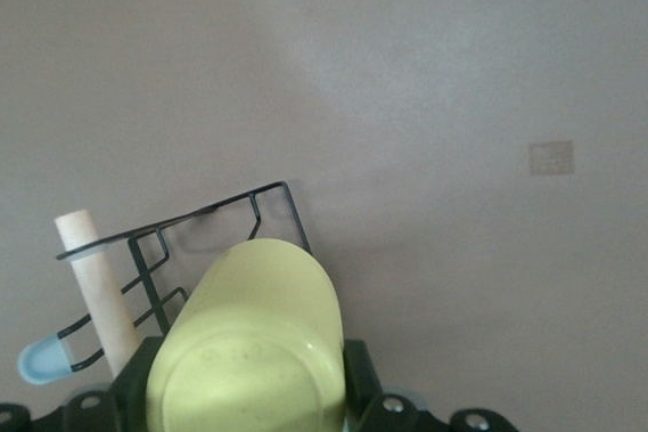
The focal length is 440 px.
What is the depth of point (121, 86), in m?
0.34
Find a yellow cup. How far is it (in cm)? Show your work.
Position in the image: (246, 380)
Edge pixels: (157, 355), (341, 355)
Apparent size = 341 - 157 = 184 px
True size: about 5.3 cm
Distance = focal length * true size / apparent size = 440 * 5.3 / 184 = 12.7 cm
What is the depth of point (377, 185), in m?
0.33
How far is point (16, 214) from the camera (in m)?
0.36
